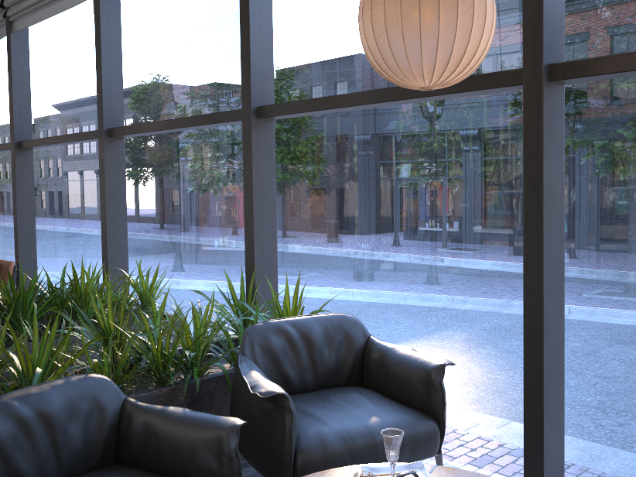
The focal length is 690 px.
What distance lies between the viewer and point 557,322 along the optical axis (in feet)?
10.3

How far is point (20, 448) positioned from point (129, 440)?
439 millimetres

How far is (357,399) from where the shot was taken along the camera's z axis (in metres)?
3.38

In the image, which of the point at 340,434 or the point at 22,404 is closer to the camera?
the point at 22,404

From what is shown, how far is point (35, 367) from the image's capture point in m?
3.06

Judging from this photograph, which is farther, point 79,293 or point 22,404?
point 79,293

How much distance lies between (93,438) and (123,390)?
1.64 feet

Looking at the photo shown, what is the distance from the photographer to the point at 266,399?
299cm

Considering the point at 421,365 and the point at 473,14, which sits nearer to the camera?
the point at 473,14

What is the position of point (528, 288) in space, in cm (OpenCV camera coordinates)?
(95, 23, 310)

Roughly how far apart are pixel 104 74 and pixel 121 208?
1.17 meters

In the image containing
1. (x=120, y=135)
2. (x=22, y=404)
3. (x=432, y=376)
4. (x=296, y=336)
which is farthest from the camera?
(x=120, y=135)

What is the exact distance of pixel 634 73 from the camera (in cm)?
281

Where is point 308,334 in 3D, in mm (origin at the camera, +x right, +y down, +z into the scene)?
(-50, 500, 3611)

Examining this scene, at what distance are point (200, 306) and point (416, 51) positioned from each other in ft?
8.82

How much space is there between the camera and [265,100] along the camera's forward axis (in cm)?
454

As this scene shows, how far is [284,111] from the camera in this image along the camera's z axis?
430 centimetres

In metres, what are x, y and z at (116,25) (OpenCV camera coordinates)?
(-1.76, -1.86, 5.99)

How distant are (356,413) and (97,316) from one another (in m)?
1.50

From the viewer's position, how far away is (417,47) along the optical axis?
215 centimetres

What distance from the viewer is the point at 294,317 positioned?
12.0 feet

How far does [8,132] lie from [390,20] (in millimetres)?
59780

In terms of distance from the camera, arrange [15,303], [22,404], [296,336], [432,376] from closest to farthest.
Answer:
[22,404] < [432,376] < [296,336] < [15,303]
